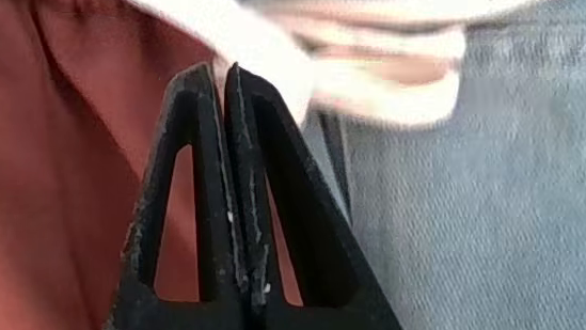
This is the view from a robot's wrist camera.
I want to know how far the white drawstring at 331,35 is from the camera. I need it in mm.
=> 162 millimeters
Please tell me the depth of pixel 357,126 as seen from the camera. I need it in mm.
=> 181 millimeters
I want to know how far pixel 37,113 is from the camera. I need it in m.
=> 0.143 meters
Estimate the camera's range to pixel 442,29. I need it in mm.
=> 163 millimeters
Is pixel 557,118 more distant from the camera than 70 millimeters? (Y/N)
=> Y
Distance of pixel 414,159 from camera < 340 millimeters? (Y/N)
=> Y
